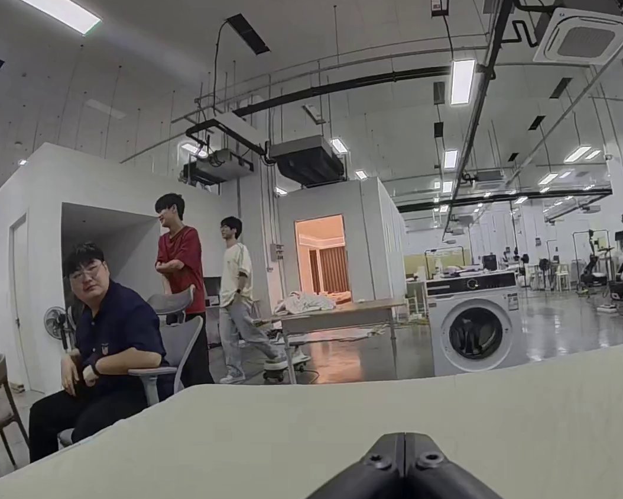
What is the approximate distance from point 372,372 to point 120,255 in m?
5.143

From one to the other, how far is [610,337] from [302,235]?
258.91 inches

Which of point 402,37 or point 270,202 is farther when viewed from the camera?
point 270,202

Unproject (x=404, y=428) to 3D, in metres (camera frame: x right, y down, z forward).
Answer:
(0.184, 0.383, 0.628)

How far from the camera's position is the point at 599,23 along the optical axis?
2.033 meters

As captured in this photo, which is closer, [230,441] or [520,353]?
[230,441]

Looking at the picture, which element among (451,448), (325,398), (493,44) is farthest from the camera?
(493,44)

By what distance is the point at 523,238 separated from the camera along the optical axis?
22.636ft

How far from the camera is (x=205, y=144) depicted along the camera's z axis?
605.2 cm

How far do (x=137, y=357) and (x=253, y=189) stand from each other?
627.9 cm

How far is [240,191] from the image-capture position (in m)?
7.333

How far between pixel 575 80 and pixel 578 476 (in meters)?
9.160

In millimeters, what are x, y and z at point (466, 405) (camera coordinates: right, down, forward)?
(357, 372, 675)

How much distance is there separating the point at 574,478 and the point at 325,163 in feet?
21.339

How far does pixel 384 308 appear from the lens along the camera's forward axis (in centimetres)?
201.9

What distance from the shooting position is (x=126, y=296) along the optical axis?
1.395 meters

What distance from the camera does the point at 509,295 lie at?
1.786 metres

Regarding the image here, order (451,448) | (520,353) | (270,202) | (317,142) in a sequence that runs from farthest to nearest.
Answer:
1. (270,202)
2. (317,142)
3. (520,353)
4. (451,448)

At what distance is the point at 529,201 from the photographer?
272.63 inches

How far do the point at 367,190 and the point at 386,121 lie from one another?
2468mm

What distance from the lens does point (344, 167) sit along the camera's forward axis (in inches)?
298.34

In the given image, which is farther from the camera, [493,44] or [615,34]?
[493,44]

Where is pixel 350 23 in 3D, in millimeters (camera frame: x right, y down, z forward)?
(417, -3992, 5116)
